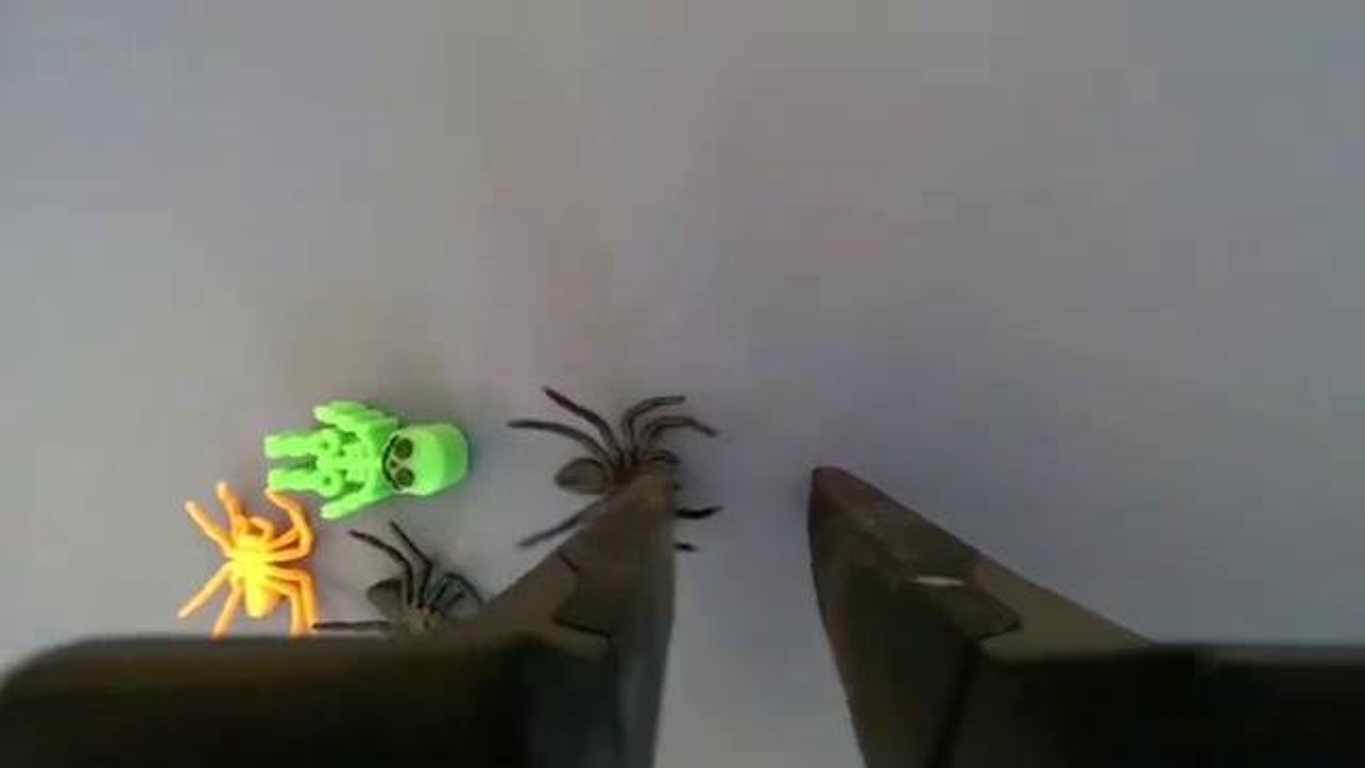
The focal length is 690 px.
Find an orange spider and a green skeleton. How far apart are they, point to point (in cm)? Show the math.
Orange spider: at (252, 560), depth ≈ 12.6 cm
Green skeleton: at (376, 461), depth ≈ 11.4 cm
Difference in the image plane ≈ 3.4 cm
Depth difference = 12.6 − 11.4 = 1.2 cm
Distance = √(difference in the image plane² + depth difference²) = √(3.4² + 1.2²) = 3.6 cm
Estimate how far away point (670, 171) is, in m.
0.105
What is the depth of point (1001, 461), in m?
0.098
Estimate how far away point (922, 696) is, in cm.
6.8
